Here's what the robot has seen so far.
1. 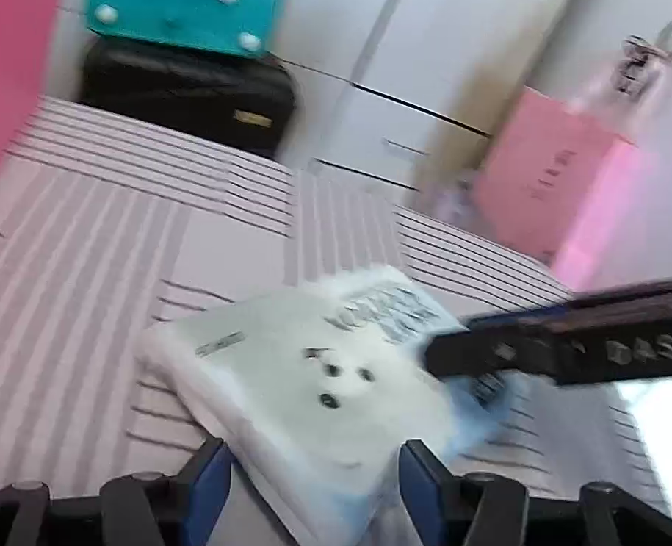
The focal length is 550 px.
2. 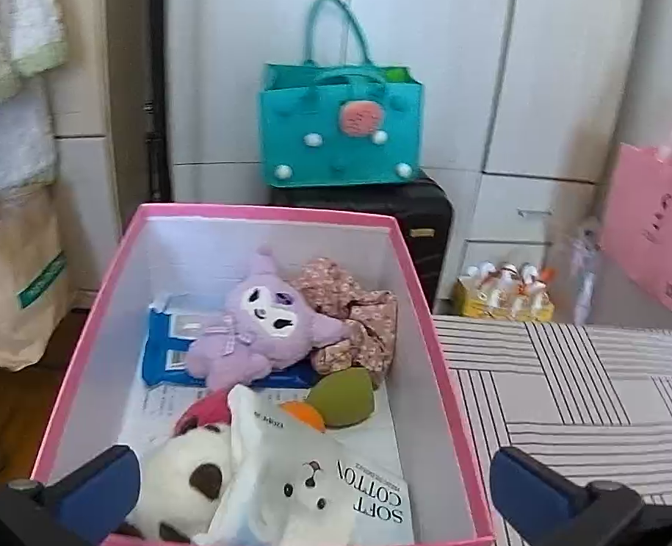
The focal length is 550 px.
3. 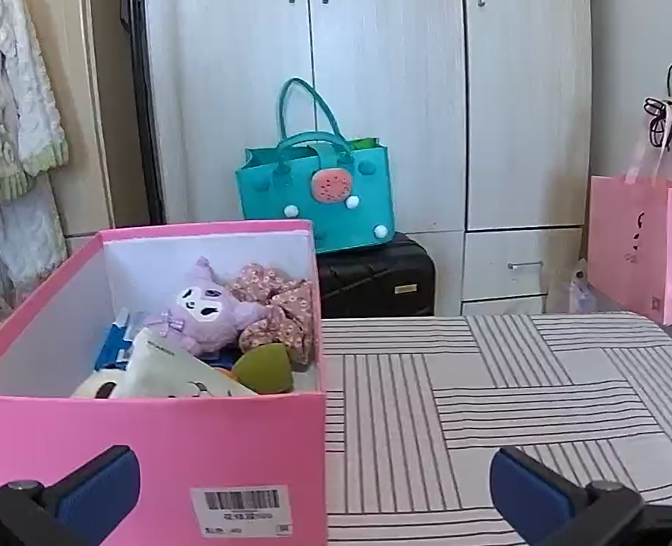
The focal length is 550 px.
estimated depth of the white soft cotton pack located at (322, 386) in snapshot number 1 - 180 millimetres
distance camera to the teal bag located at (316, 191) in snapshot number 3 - 1033 millimetres
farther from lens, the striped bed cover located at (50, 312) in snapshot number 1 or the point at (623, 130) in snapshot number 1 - the point at (623, 130) in snapshot number 1
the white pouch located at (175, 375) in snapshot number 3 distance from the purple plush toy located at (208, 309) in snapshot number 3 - 141 millimetres
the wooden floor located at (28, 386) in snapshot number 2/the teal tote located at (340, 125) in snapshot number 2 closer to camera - the teal tote
